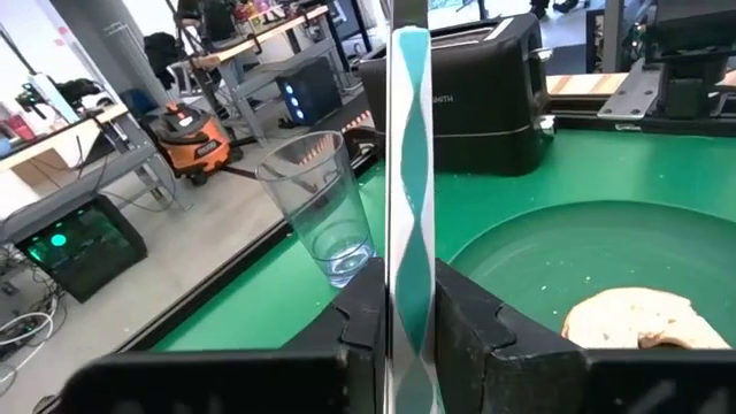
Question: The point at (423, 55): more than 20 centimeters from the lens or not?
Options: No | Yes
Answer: No

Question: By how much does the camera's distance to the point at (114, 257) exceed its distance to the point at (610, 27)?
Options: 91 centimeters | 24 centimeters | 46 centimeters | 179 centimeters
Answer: 91 centimeters

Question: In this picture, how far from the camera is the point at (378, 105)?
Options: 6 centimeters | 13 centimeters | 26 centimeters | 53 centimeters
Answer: 53 centimeters

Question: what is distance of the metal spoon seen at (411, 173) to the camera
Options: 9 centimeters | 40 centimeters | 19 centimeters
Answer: 9 centimeters

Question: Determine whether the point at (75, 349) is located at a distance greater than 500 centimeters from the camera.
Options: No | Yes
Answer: No

